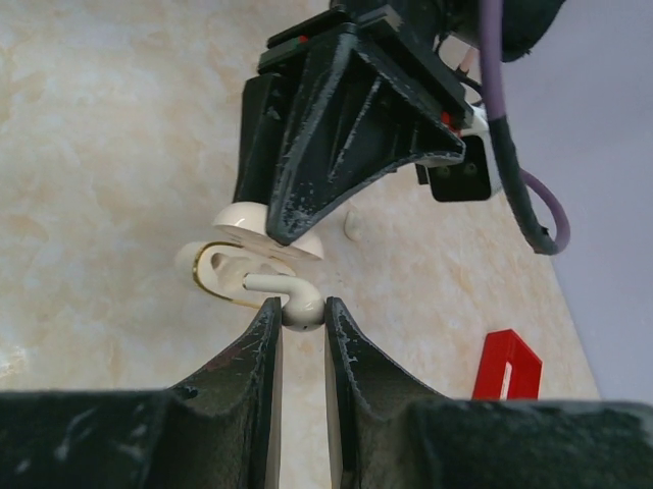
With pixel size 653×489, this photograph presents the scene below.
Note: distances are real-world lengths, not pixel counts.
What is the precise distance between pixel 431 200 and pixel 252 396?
1.605 ft

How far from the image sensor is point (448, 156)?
0.221 m

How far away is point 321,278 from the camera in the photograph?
1.283ft

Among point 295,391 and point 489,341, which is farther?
point 489,341

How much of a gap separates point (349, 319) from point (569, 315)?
667 mm

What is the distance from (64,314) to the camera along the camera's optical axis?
10.18 inches

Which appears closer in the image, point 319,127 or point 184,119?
point 319,127

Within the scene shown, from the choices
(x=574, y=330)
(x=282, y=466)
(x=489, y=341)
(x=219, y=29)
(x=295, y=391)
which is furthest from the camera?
(x=574, y=330)

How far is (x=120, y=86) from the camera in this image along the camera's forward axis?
32.7cm

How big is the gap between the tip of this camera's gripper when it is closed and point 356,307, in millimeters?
262

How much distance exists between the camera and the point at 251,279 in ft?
0.496

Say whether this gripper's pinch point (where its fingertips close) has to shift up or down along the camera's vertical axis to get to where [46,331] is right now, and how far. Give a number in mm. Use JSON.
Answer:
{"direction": "down", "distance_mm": 29}

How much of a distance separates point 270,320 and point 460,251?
45.8 centimetres

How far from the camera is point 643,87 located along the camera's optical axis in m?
0.585

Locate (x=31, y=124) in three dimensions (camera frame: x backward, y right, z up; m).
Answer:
(-0.280, -0.191, 0.078)

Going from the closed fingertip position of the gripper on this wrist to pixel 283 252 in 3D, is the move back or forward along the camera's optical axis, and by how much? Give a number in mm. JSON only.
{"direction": "forward", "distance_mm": 32}

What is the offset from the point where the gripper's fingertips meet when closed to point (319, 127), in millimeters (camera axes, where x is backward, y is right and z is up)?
(-27, 4, 68)

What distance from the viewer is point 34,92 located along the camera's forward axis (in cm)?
28.7

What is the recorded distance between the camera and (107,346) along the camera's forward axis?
26.8 cm

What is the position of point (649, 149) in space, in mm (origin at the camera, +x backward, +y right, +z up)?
(-585, 427, 126)

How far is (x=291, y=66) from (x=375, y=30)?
41 millimetres

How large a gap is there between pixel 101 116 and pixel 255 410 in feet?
1.017

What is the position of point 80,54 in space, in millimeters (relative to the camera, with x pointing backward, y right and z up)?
(-314, -179, 138)

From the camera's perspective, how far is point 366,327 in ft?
1.329

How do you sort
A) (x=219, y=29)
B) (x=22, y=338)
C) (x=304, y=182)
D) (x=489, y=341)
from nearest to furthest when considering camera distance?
(x=304, y=182) → (x=22, y=338) → (x=219, y=29) → (x=489, y=341)

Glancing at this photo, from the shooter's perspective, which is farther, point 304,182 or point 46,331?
point 46,331
